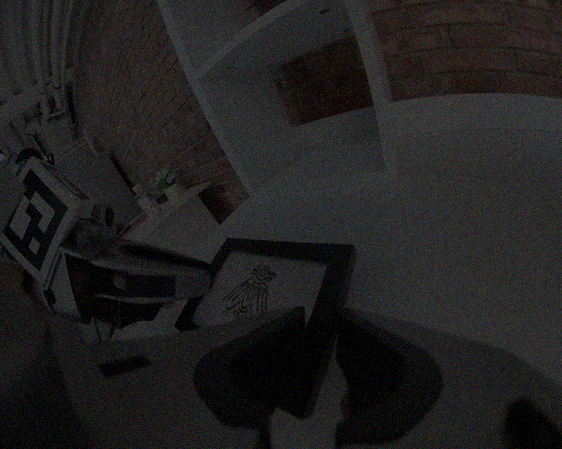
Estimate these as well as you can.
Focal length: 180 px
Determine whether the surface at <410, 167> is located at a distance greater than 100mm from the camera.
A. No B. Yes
B.
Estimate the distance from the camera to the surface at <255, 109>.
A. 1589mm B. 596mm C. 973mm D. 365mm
D.
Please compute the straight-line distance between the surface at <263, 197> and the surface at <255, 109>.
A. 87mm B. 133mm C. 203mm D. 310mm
C.
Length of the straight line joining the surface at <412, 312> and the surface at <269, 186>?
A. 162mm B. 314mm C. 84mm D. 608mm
B.
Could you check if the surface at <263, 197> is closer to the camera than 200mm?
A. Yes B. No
B.
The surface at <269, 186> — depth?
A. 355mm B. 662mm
A.
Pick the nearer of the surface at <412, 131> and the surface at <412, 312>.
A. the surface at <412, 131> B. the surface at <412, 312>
B.
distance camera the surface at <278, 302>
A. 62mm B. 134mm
B.
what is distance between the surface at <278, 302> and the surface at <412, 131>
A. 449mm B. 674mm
A.
